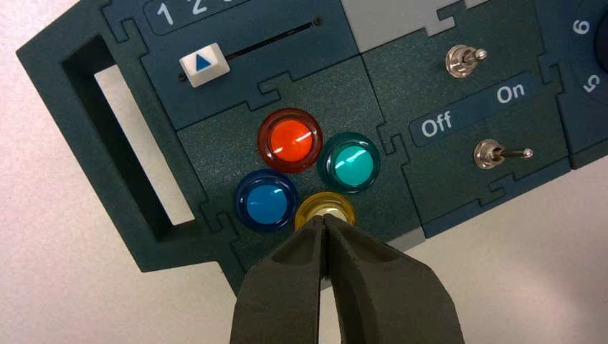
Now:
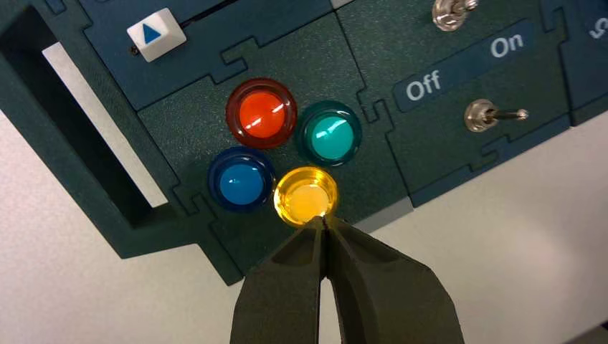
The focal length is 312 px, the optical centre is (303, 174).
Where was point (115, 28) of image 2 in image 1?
[168, 57]
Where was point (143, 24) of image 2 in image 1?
[197, 54]
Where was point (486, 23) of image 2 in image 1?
[492, 73]
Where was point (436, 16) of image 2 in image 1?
[449, 64]
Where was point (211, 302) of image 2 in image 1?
[214, 331]
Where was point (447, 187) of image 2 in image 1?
[458, 220]
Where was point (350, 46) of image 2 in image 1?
[373, 86]
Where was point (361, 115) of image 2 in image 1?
[379, 147]
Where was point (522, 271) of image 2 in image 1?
[528, 316]
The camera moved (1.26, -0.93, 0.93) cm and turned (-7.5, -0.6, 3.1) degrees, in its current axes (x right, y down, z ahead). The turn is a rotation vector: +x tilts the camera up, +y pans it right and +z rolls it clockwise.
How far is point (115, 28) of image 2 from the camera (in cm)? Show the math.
Same point in image 1: (168, 57)
Lens distortion: small
Corrected for the turn = (168, 57) rotated by (7.5, 0.6, -3.1) degrees = (156, 16)
Shift in x = 156 - 115 = 41 px
Pixels from centre = 156 - 303 = -147 px
Depth = (focal length · move right - pixels from centre · move ahead) / shift = (312 · 1.26 - (-147) · 0.93) / 41 = (393.12 - (-136.71)) / 41 = 529.83 / 41 = 12.9 cm
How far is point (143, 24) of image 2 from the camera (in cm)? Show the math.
Same point in image 1: (197, 54)
Lens distortion: small
Corrected for the turn = (197, 54) rotated by (7.5, 0.6, -3.1) degrees = (186, 11)
Shift in x = 186 - 143 = 43 px
Pixels from centre = 186 - 303 = -117 px
Depth = (focal length · move right - pixels from centre · move ahead) / shift = (312 · 1.26 - (-117) · 0.93) / 43 = (393.12 - (-108.81)) / 43 = 501.93 / 43 = 11.7 cm
